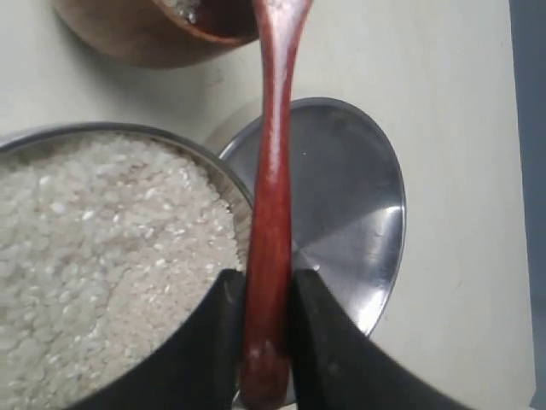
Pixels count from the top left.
Operator: Depth reading at pixel (119, 26) (meters)?
Robot: 0.131
Operator: Depth reading at pixel (514, 307) (meters)?
Robot: 0.601
Operator: Depth reading at pixel (363, 319) (meters)?
Robot: 0.321
Operator: Depth reading at pixel (47, 42) (meters)?
Robot: 0.168
Operator: Depth reading at pixel (419, 55) (meters)?
Robot: 0.346
Operator: Depth reading at pixel (345, 256) (meters)?
Robot: 0.310
Operator: For this image, determine the depth of pixel (513, 96). [meters]
Robot: 0.480
Operator: Measure pixel (514, 307) to pixel (345, 256), straight line. [meters]
Robot: 0.426
